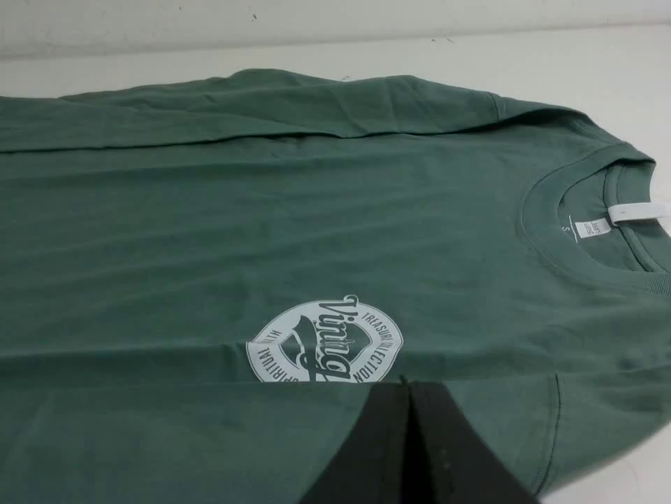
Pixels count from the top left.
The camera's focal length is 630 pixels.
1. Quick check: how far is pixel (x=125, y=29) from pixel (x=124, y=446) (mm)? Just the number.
571
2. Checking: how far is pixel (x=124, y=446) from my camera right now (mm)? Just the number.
288
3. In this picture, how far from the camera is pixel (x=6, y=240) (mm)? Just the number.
419
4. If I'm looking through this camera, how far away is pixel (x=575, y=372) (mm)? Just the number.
318
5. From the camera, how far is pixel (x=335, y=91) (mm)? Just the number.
572
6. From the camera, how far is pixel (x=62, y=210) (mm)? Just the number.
449
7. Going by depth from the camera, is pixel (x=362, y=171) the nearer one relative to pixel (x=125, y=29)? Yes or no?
yes
